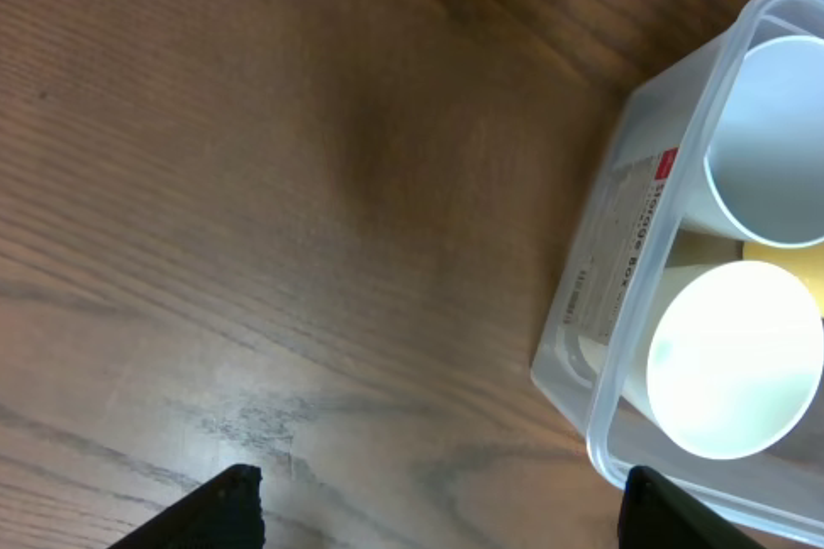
Fingertips: closer than 40 centimetres to the pale white cup at pixel (728, 360)? Return a boolean.
true

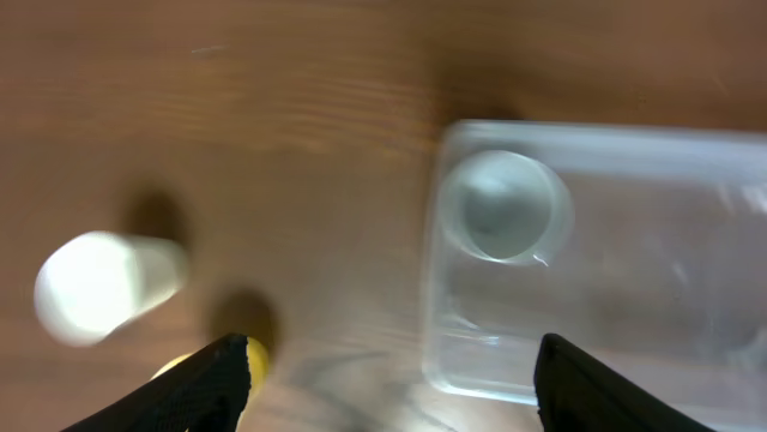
Fingertips: closer than 50 centimetres to the container at pixel (642, 282)? Return a boolean.
true

